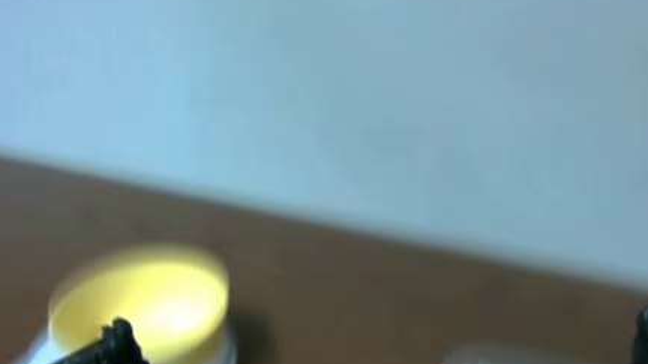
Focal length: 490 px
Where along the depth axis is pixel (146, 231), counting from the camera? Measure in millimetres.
Around 630 millimetres
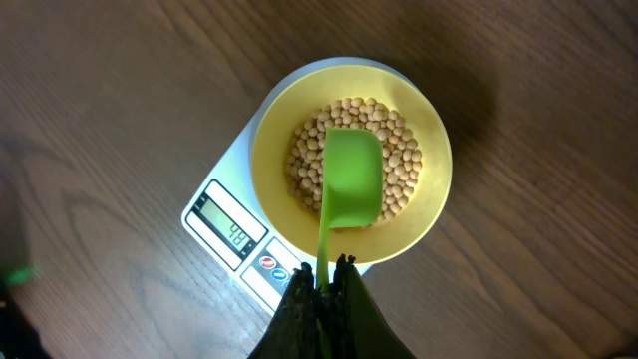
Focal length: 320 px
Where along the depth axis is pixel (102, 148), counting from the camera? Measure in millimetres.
Around 329 millimetres
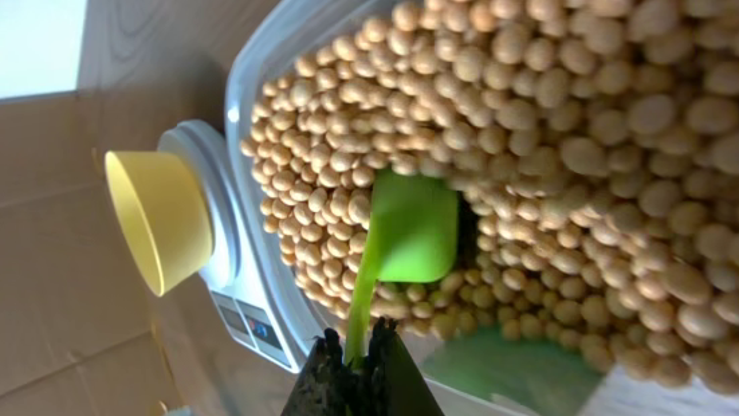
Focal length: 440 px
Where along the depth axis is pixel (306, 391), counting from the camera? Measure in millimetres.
Around 73 millimetres
